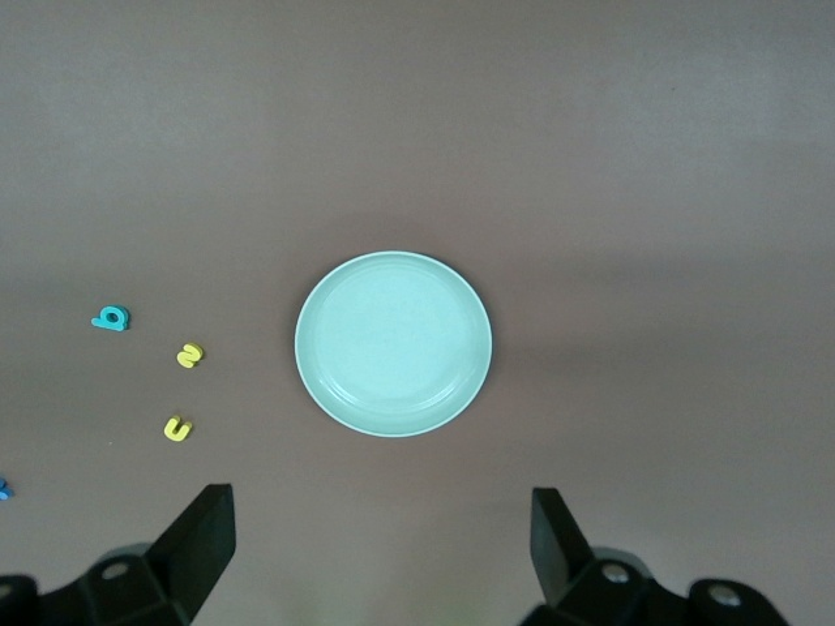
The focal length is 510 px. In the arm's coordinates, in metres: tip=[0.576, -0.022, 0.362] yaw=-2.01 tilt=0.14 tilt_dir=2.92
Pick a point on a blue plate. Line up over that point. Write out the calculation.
Blue plate: pixel (393, 331)
Where the gripper would land: (395, 286)
Error right in the image ≈ -0.004 m
Error up in the image ≈ -0.048 m
Image right, in the arm's axes = (cos(yaw), sin(yaw)) = (cos(-2.01), sin(-2.01)) = (-0.425, -0.905)
Image up, in the arm's axes = (-sin(yaw), cos(yaw)) = (0.905, -0.425)
Move = error right × image right + error up × image up = -0.004 × (-0.425, -0.905) + (-0.048) × (0.905, -0.425) = (-0.042, 0.024) m
Target = tip + move = (0.576, -0.022) + (-0.042, 0.024) = (0.534, 0.002) m
Length of the move = √((-0.042)² + 0.024²) = 0.048 m
Already lined up (within 0.02 m)? 0.048 ≥ 0.02, so no
